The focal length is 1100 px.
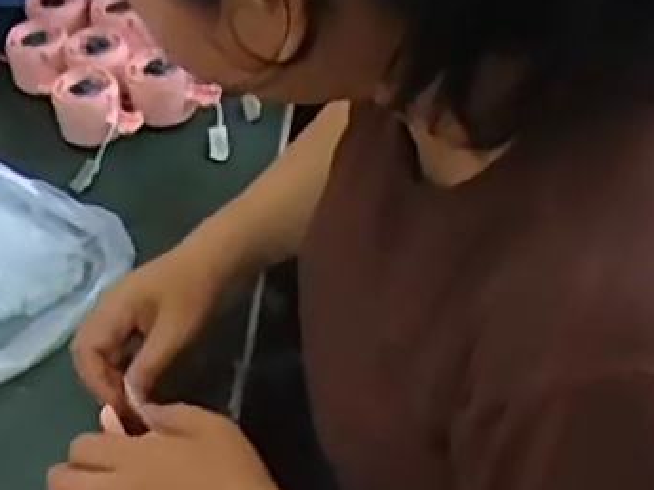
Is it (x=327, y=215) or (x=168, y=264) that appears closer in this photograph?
(x=327, y=215)

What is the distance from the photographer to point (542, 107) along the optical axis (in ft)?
1.471

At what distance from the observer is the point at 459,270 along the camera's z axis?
523mm

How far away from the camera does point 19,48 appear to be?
1.044 m

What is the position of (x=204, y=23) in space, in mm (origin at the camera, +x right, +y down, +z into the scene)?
(-49, -89, 441)

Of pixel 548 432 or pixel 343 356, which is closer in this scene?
pixel 548 432

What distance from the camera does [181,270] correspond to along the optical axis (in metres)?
0.738

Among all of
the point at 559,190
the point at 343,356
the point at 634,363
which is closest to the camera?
the point at 634,363

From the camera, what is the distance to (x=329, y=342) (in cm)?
59.9

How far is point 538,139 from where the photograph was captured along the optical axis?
0.458 meters

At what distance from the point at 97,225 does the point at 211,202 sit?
144mm

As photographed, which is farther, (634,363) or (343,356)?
(343,356)

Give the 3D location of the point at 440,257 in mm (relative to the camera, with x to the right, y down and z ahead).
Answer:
(54, 6, 532)

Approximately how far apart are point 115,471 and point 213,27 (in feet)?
0.988

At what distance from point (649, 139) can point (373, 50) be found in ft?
0.372

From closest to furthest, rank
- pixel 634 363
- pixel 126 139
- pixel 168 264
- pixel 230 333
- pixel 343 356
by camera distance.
pixel 634 363 < pixel 343 356 < pixel 168 264 < pixel 230 333 < pixel 126 139

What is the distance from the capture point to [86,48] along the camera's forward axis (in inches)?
40.29

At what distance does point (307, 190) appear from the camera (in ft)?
2.414

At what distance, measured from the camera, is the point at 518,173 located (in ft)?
1.580

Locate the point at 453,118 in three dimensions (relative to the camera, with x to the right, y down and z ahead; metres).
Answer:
(0.052, -0.052, 0.461)

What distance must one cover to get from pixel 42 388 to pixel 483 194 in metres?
0.430

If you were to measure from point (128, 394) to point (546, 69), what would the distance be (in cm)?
36.8

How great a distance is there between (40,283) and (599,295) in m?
0.568
